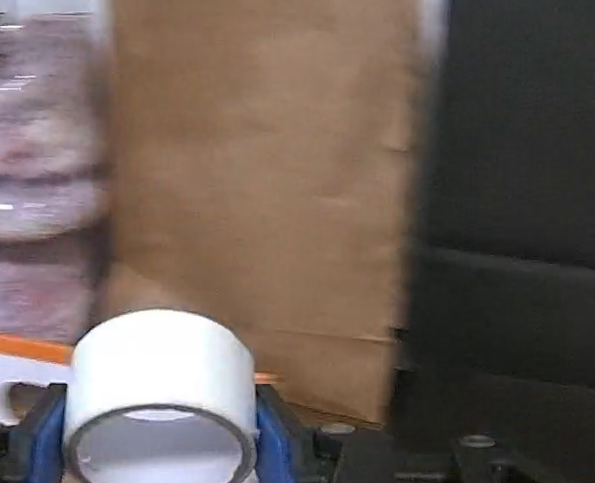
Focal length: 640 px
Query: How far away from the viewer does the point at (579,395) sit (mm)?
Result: 323 mm.
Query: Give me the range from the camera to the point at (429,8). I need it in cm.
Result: 39.5 cm.
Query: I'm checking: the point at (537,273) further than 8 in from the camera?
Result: Yes.
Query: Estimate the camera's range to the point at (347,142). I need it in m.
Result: 0.375 m.
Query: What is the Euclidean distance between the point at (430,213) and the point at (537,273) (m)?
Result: 0.065 m.
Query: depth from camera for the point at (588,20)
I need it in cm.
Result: 28.1 cm.
